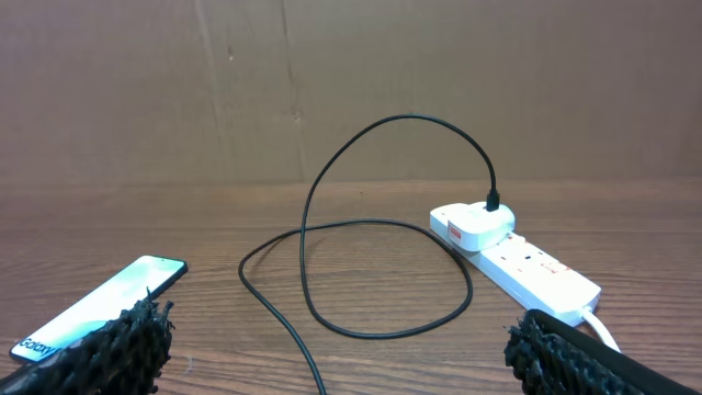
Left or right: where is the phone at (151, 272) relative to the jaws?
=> left
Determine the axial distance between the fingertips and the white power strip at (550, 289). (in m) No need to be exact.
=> roughly 0.19 metres
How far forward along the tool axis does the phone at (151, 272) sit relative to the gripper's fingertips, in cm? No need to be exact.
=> roughly 27 centimetres
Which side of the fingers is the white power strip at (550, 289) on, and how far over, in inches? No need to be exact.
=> right: 7 inches
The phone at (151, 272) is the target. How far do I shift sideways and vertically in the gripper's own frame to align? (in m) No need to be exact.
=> left: 0.23 metres, down: 0.19 metres
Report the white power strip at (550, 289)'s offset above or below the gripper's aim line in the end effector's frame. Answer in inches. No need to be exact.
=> down: 5 inches
